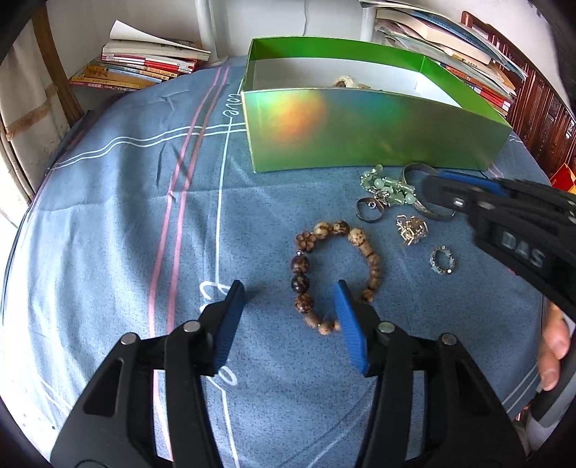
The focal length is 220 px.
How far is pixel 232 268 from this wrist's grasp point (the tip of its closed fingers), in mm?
37

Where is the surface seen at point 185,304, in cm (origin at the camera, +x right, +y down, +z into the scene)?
(-6.4, 4.7, 12.2)

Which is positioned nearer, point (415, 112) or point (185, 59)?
point (415, 112)

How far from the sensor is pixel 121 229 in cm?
14.9

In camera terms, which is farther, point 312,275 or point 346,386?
point 312,275

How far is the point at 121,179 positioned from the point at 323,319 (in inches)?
8.77

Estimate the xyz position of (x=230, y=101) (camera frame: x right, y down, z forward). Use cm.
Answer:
(-7.4, -16.5, 24.7)

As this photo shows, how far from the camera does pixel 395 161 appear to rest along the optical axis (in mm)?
173

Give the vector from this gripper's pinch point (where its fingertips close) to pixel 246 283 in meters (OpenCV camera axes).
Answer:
(-0.025, -0.001, 0.000)

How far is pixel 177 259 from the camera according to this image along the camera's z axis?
0.139m

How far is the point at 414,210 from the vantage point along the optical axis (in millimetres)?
156

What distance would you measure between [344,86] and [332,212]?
154mm

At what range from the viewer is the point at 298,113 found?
129 millimetres

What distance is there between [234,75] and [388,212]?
326 millimetres

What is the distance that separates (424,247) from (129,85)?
54.2cm

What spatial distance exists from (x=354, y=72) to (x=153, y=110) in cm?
31.0

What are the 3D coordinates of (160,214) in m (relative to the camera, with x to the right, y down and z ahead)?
(-0.103, -0.012, 0.158)

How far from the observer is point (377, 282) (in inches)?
5.01

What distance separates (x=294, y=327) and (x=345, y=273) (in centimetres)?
4.5

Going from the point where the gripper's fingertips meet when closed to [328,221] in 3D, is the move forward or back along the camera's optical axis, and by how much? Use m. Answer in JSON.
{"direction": "forward", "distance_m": 0.022}

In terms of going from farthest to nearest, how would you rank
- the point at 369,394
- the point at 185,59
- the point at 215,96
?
the point at 185,59
the point at 215,96
the point at 369,394

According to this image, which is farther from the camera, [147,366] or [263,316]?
[263,316]

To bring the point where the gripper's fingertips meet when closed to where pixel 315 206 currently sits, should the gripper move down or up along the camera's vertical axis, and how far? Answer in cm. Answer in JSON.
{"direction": "up", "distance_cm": 5.0}

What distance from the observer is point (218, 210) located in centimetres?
15.9

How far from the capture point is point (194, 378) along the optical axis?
0.050 m

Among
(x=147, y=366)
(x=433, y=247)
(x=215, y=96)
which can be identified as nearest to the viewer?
(x=147, y=366)

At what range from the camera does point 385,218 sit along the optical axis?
153 millimetres
